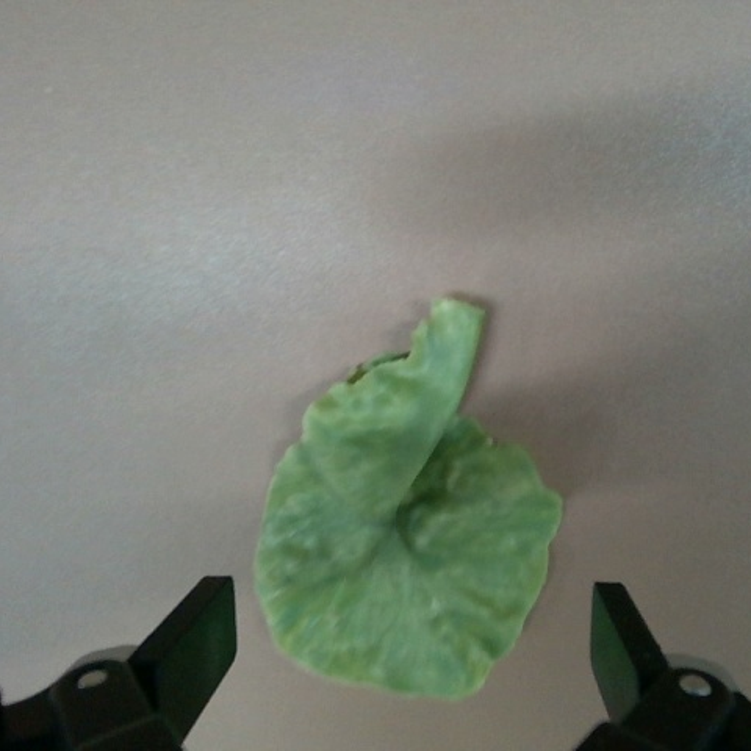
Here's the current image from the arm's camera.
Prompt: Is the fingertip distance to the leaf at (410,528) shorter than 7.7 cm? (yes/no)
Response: Yes.

